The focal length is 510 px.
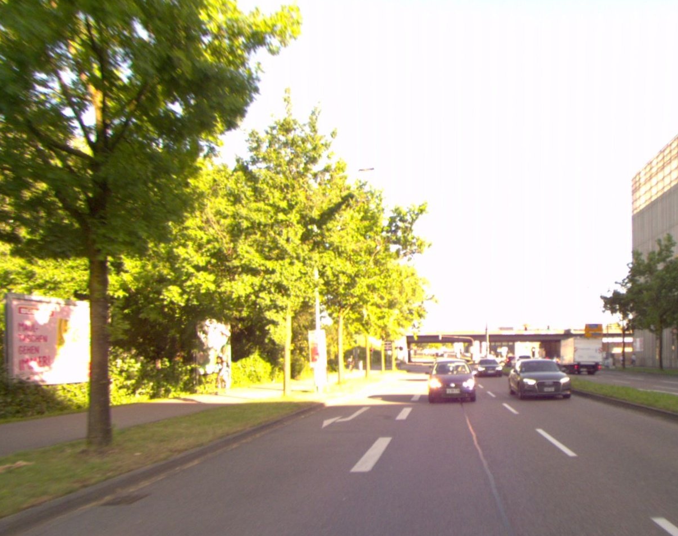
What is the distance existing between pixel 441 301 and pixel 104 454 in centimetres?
4118

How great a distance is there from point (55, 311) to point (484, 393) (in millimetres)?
15891

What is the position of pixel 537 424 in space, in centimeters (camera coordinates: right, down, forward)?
(468, 361, 1094)

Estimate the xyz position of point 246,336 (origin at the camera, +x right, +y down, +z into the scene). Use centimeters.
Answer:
(-665, 555, 4188)

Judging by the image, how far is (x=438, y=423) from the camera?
12313 millimetres

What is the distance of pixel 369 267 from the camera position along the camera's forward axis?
89.5ft

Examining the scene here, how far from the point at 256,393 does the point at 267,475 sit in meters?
16.7

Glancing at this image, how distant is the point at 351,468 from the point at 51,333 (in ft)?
48.3

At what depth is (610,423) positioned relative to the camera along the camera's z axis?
33.7 feet

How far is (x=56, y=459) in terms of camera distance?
30.9 ft

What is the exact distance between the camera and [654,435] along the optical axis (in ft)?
28.0

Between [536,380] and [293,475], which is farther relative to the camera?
[536,380]

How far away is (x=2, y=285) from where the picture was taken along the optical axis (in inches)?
896

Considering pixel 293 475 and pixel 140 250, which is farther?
pixel 140 250

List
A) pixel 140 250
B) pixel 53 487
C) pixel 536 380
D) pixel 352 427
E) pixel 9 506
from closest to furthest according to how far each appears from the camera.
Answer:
1. pixel 9 506
2. pixel 53 487
3. pixel 140 250
4. pixel 352 427
5. pixel 536 380

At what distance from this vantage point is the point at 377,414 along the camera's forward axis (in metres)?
14.8

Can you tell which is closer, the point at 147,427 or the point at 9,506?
the point at 9,506

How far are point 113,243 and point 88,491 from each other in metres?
3.84

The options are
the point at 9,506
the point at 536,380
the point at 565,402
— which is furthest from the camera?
the point at 536,380

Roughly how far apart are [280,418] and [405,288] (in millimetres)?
26261

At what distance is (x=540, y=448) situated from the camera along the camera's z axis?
8.17 meters

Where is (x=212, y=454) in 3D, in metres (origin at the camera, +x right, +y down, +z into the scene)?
(-2.12, 3.29, 9.18)

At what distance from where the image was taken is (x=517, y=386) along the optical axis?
17216 millimetres
